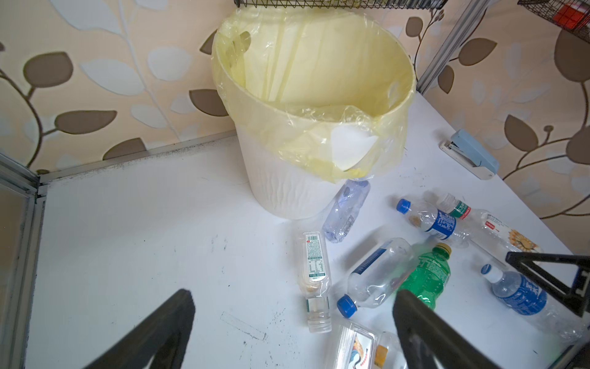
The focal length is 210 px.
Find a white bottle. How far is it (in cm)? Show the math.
Pixel: (379, 274)
Endpoints: (340, 312), (410, 246)
Span in pixels = √((410 − 340)² + (312 − 246)²) = 96 px
Actual span ≈ 17.9 cm
Distance = focal length × actual span / span in pixels = 210 × 17.9 / 96 = 39.2 cm
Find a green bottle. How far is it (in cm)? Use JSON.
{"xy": [427, 279], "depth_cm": 38.4}
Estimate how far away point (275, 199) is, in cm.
39.5
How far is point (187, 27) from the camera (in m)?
0.367
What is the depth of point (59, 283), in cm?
36.4
